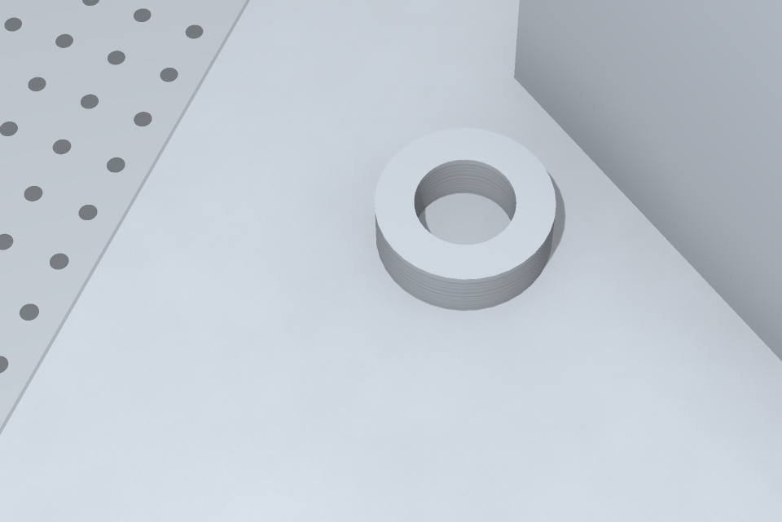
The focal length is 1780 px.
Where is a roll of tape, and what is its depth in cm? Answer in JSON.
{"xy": [472, 173], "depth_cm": 57.1}
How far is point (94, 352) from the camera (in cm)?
55.3
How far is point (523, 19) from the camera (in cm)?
57.7
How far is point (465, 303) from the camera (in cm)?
55.5
